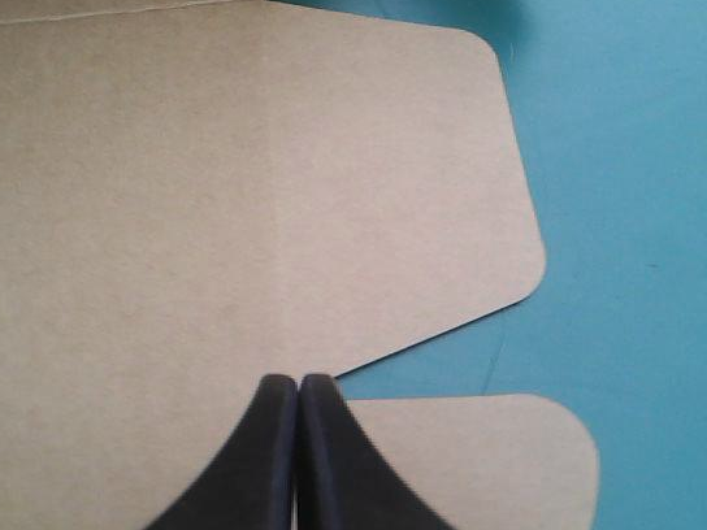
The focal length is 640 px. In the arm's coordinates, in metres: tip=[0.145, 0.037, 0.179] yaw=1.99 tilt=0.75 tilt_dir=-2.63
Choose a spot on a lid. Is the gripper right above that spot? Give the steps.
Lid: at (135, 203)
Going straight down, the gripper lands at: (316, 459)
Error right in the image: about -0.069 m
Error up in the image: about 0.091 m
Image right, in the arm's axes = (cos(yaw), sin(yaw)) = (cos(1.99), sin(1.99)) = (-0.407, 0.913)
Image up, in the arm's axes = (-sin(yaw), cos(yaw)) = (-0.913, -0.407)
Move = error right * image right + error up * image up = -0.069 * (-0.407, 0.913) + 0.091 * (-0.913, -0.407) = (-0.055, -0.100) m
Target = tip + move = (0.145, 0.037) + (-0.055, -0.100) = (0.090, -0.063) m
Distance to move = sqrt((-0.055)^2 + (-0.100)^2) = 0.114 m
Lined up (within 0.02 m)? 0.114 >= 0.02, so no
